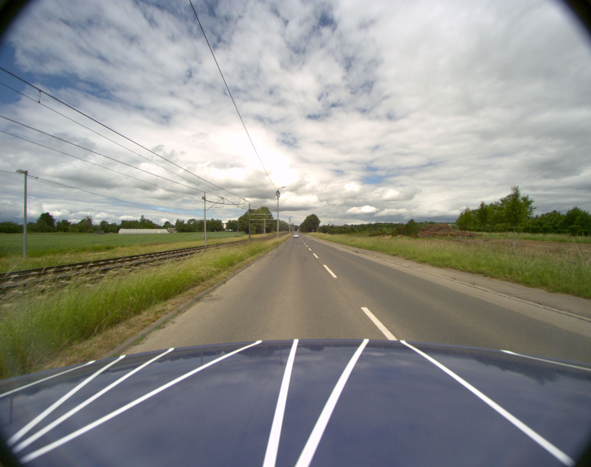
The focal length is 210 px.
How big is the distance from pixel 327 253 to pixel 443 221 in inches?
2632

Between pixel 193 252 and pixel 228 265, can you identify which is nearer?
pixel 228 265

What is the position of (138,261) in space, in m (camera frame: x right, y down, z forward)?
(-10.60, 1.70, 13.93)

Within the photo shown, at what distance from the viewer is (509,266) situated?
701 cm

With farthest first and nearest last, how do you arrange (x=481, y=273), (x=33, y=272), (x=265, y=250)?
(x=265, y=250)
(x=33, y=272)
(x=481, y=273)

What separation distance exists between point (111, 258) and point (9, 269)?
5832 mm

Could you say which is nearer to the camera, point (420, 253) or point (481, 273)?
point (481, 273)

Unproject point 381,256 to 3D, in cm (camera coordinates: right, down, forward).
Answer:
(602, 146, 1477)

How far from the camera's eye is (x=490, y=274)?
290 inches

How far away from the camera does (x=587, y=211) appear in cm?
3928

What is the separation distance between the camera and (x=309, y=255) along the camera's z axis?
629 inches

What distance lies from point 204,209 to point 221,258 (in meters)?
28.0

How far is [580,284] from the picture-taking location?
5.39m

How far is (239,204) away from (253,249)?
21.1 metres

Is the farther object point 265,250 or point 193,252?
point 193,252

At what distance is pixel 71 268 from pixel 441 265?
18934 mm

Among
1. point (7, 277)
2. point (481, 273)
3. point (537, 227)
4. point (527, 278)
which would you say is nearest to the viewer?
point (527, 278)

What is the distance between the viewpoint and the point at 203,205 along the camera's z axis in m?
32.9

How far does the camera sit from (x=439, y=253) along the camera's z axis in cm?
1171

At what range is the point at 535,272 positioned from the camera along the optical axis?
21.3ft

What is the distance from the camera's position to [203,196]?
32.7m

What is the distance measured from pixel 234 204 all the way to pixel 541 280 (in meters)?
32.8

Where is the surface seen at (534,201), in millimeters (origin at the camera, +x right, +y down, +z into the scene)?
(22873, -3278, 19995)
